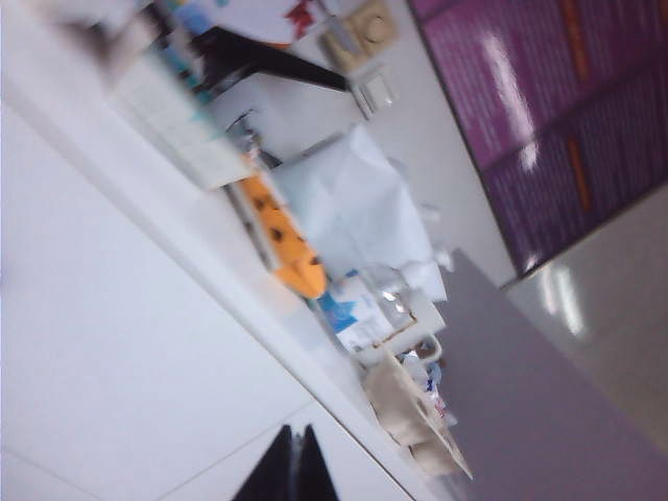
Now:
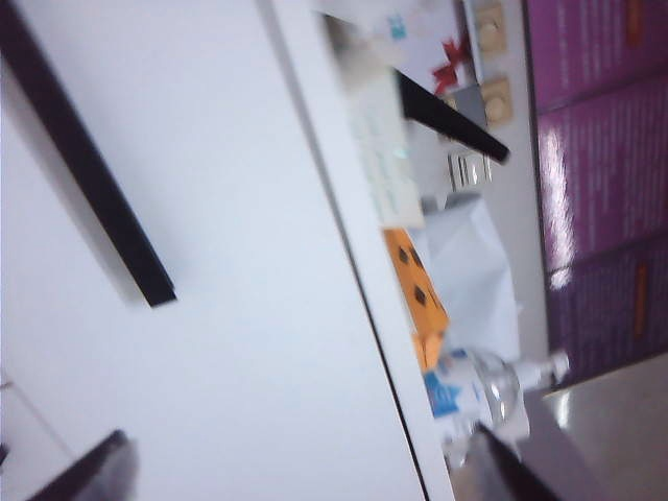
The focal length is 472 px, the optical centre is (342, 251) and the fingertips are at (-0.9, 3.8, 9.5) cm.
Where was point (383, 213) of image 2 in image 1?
[206, 175]
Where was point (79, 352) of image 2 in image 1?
out of view
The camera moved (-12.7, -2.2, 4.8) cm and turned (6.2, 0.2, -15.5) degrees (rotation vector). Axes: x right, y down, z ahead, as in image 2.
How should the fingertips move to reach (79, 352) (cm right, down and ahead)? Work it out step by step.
In image 1: out of view, so can't triangulate
Estimated depth ≈ 24.9 cm
Right of the camera ≈ -13.7 cm
Down from the camera ≈ 5.3 cm
Offset = (right, down, depth) − fingertips = (-13.7, 5.3, 24.9) − (-0.9, 3.8, 9.5) = (-12.8, 1.5, 15.4) cm
Between the fingers? no
